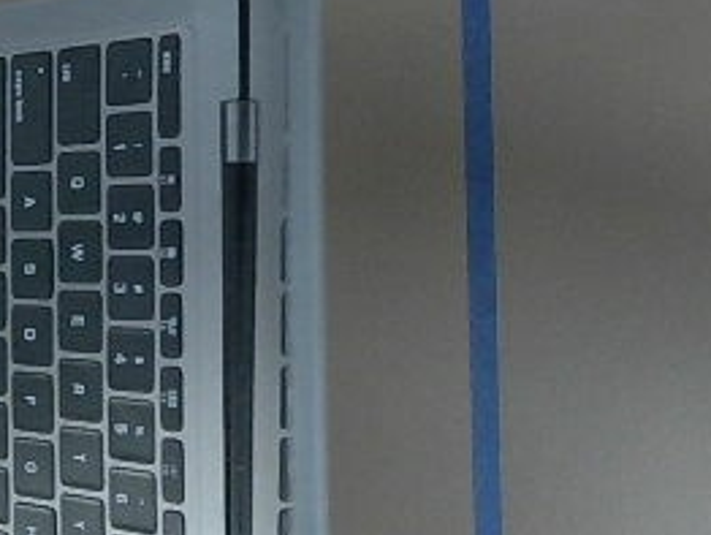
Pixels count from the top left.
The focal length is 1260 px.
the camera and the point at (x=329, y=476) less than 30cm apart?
No.
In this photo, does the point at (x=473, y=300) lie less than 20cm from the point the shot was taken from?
No.
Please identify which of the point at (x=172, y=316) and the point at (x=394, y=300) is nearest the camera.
The point at (x=172, y=316).
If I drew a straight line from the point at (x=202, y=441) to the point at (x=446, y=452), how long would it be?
16.5cm.
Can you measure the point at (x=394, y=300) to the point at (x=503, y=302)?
3.8cm.
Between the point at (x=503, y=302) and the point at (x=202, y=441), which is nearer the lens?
The point at (x=202, y=441).
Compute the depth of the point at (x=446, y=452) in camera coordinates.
44.5cm.
